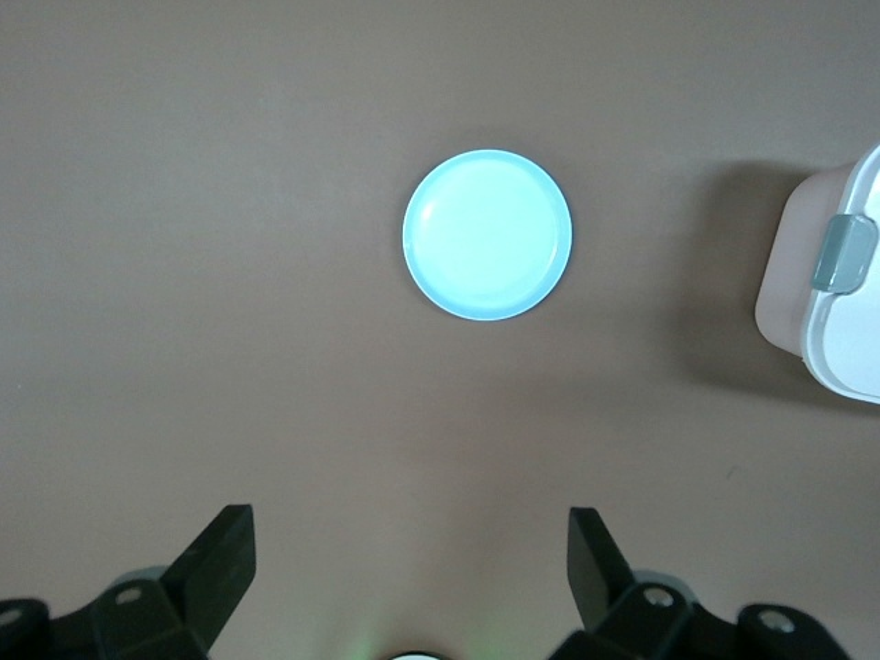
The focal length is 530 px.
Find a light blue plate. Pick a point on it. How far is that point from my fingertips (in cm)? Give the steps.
Where the fingertips would meet: pixel (410, 537), depth ≈ 16.4 cm
Light blue plate: pixel (487, 223), depth ≈ 59.3 cm
Ahead = object depth − fingertip depth = 59.3 − 16.4 = 42.9 cm
Right of the fingertips ≈ 5.8 cm
Down from the fingertips ≈ -18.7 cm
Straight-line distance = √(ahead² + right² + down²) = √(42.9² + 5.8² + (-18.7)²) = 47.2 cm
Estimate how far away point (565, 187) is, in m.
0.594
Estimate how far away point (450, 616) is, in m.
0.696
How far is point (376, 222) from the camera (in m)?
0.607
